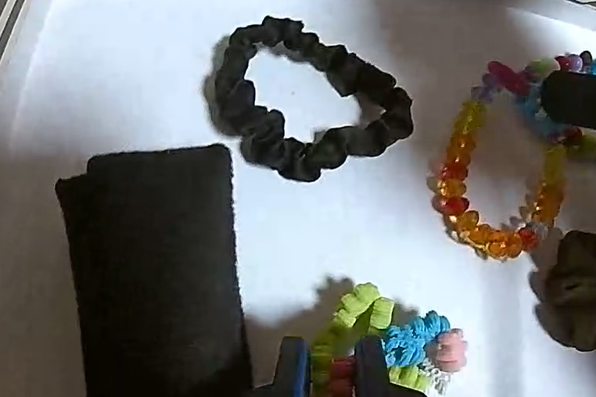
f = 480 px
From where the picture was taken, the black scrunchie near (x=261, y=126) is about 0.16 meters away.
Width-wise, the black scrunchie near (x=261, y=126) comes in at 0.07 meters.
